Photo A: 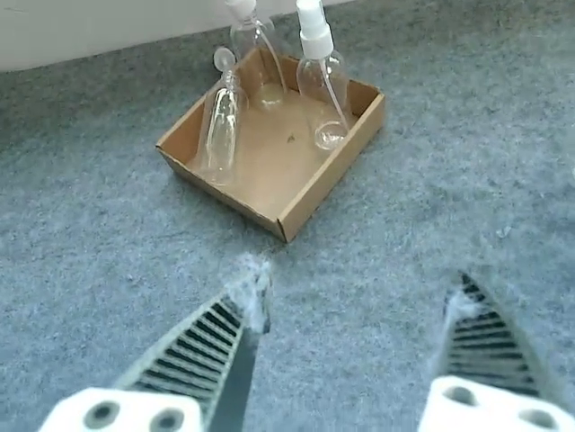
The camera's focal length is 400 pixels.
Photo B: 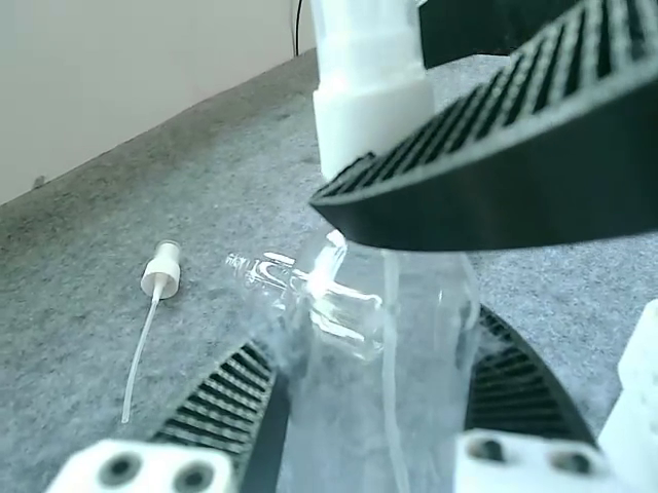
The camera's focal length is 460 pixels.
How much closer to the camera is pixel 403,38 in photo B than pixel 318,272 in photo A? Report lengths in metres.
0.250
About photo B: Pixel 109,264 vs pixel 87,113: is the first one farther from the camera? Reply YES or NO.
NO
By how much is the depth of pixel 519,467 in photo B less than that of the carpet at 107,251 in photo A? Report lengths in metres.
0.311
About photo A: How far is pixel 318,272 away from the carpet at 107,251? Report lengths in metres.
0.200
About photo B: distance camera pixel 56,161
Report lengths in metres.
0.453
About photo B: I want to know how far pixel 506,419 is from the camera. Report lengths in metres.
0.084
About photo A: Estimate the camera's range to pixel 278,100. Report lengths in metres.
0.422
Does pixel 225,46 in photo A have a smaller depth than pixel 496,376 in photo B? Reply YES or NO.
NO
